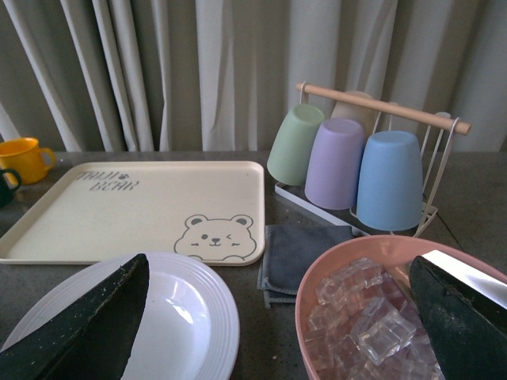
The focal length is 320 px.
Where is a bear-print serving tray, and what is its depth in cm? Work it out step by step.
Pixel: (198, 210)
Endpoints: (24, 213), (264, 213)
Apparent span = 264 - 24 = 240 px
True span ~ 38.3 cm
Distance = focal length * true span / apparent span = 320 * 38.3 / 240 = 51.1 cm
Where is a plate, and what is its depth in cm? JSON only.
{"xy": [187, 340], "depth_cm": 31.7}
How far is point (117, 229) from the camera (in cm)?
47.8
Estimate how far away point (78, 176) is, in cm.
61.7
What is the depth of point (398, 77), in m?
0.596
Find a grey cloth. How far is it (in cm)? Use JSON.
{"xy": [293, 245], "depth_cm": 42.7}
